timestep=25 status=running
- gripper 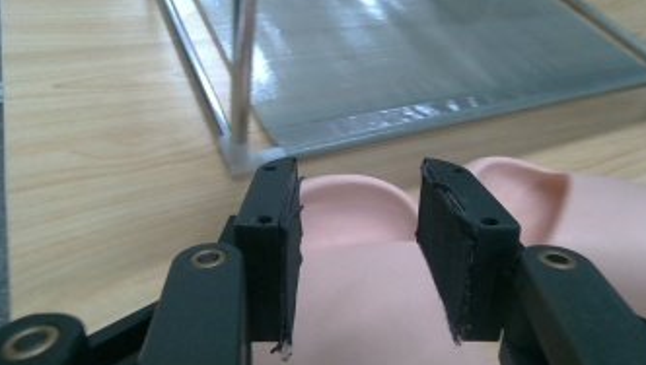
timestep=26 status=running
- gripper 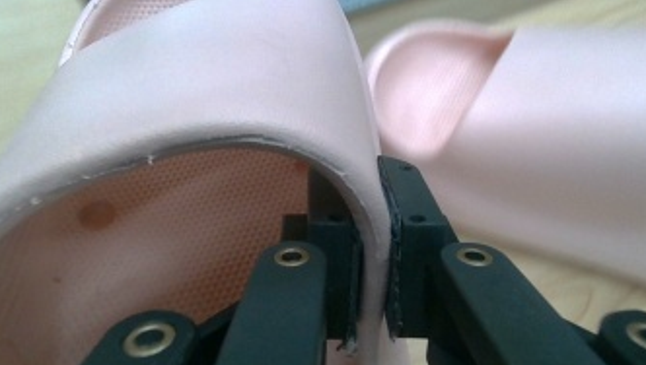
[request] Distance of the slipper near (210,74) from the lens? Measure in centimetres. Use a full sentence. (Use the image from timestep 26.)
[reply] The slipper near (210,74) has a depth from the camera of 9.2 cm.
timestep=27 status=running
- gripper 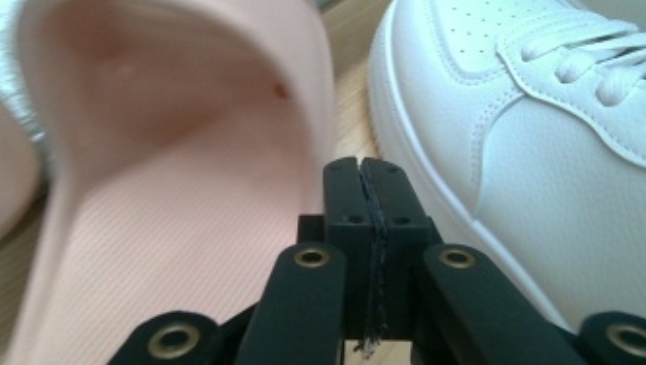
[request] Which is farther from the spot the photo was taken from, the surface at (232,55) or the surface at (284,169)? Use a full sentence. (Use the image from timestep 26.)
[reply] Between the surface at (232,55) and the surface at (284,169), the greater distance from the camera belongs to the surface at (284,169).
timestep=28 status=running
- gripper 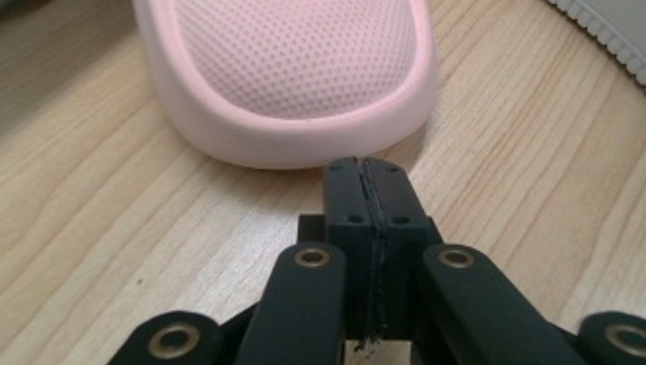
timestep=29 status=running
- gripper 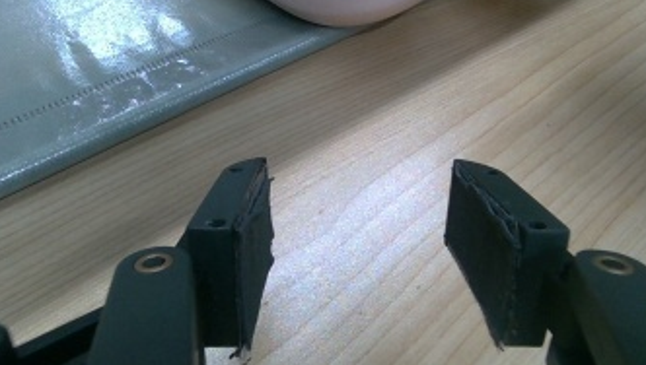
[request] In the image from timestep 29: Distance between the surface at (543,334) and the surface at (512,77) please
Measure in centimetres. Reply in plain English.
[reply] Straight-line distance, the surface at (543,334) to the surface at (512,77): 16.5 cm.
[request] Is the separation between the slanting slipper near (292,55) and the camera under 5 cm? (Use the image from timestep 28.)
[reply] nope
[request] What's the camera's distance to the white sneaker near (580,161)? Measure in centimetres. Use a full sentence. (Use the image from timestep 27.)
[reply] The white sneaker near (580,161) lies at roughly 12.3 cm from the camera.
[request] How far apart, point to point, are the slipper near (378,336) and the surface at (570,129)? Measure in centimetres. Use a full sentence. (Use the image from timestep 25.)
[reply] From the slipper near (378,336) to the surface at (570,129) it is 30.4 cm.
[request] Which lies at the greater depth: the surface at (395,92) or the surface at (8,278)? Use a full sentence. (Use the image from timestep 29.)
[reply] Between the surface at (8,278) and the surface at (395,92), the one that lies farther from the camera is the surface at (395,92).
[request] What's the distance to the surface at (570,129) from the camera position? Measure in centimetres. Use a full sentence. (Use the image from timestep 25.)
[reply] Judging by eye, the surface at (570,129) is 35.0 cm from the camera.
